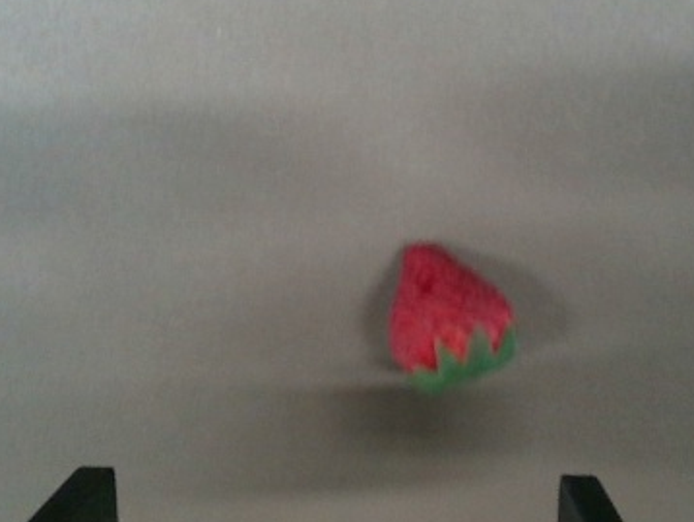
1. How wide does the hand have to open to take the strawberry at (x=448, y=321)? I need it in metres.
Roughly 0.031 m
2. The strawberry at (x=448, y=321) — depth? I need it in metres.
Roughly 0.179 m
